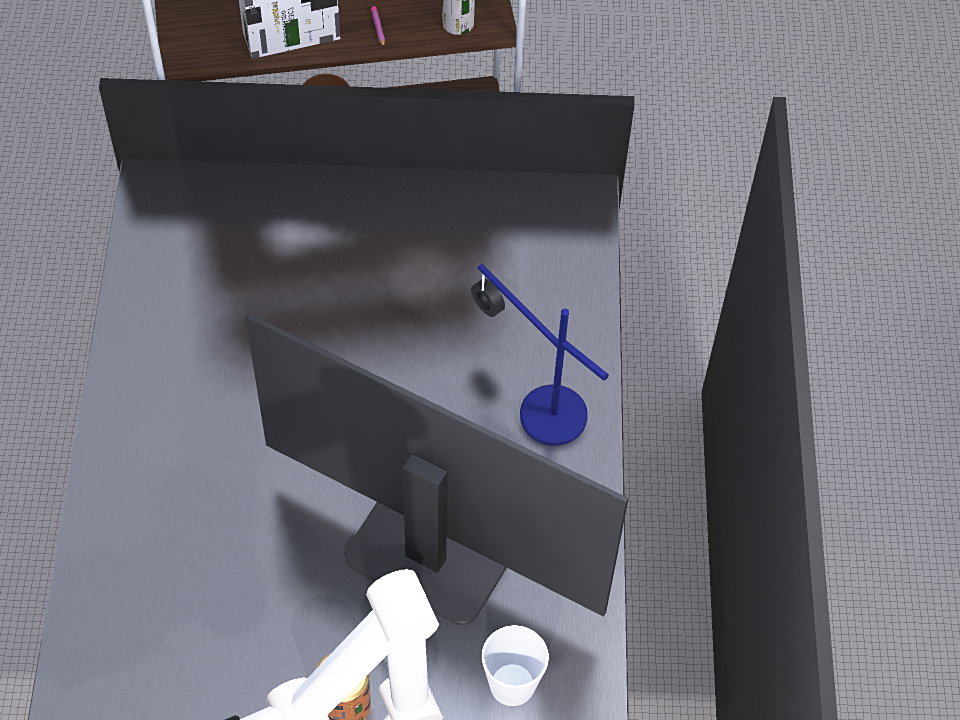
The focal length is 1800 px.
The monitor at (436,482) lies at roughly 2.40 m from the camera.
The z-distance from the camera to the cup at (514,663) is 2.55 m.
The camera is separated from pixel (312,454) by 2.59 m.
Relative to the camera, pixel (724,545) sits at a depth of 3.26 m.
